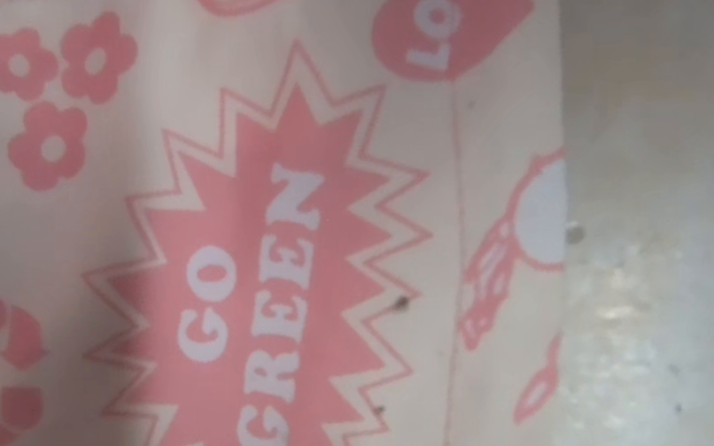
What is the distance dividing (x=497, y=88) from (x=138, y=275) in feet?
0.225

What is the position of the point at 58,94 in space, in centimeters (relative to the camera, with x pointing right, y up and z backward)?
(-5.5, 2.2, -10.5)

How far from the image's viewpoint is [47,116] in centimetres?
10.5

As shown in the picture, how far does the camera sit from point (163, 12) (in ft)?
0.353

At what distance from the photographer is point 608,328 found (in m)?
0.113

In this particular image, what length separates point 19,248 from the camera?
0.102m

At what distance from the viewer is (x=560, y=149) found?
0.114m

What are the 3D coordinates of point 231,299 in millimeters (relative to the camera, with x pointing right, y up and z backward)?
(-22, -13, -102)

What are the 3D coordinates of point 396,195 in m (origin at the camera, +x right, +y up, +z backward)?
(0.006, 0.004, -0.107)

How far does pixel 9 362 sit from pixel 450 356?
8.1 centimetres

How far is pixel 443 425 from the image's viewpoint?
0.345 feet

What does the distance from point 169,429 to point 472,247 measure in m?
0.061

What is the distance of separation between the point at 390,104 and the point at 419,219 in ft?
0.062

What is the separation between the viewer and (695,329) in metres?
0.114

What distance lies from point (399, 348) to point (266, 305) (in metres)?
0.024

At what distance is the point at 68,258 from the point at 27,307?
0.012 meters

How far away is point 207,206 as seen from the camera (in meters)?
0.103

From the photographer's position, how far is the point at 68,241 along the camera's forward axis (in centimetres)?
10.2
